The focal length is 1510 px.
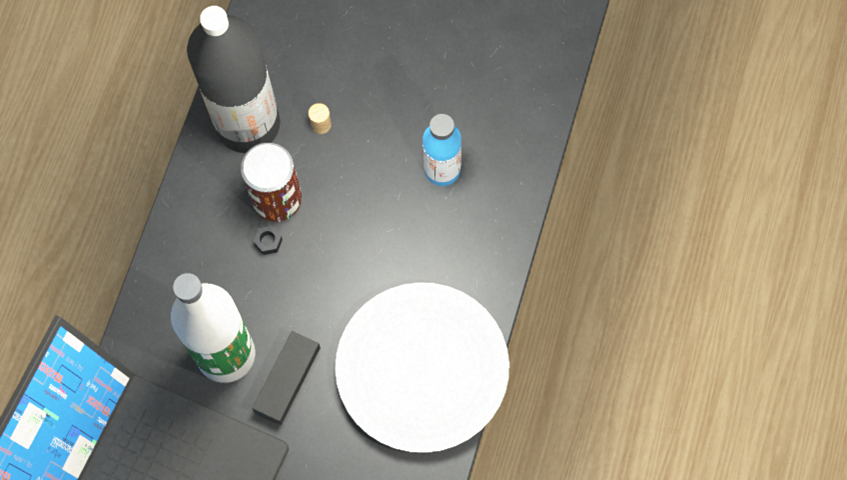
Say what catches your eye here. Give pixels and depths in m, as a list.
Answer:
- cylinder (320, 118): 1.993 m
- nut (264, 233): 1.976 m

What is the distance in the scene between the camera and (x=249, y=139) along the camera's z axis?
1981 mm

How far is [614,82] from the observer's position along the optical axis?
284.3 centimetres

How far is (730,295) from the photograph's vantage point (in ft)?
8.883

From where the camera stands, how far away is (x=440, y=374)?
6.298ft

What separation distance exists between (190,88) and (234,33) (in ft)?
3.620

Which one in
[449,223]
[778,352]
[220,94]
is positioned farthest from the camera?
[778,352]

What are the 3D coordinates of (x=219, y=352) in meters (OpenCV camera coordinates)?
(-0.242, 0.133, 1.788)

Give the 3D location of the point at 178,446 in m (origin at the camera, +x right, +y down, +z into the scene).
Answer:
(-0.307, 0.258, 1.887)

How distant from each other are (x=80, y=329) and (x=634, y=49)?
1155 millimetres

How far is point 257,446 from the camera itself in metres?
1.886

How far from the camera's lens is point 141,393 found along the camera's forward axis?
6.267 feet

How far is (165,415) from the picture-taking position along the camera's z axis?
1.901 m

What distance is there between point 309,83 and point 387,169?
166mm

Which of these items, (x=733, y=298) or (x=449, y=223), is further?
(x=733, y=298)

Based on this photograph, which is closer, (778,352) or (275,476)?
(275,476)

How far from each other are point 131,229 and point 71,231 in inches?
4.34

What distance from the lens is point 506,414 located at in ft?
8.680
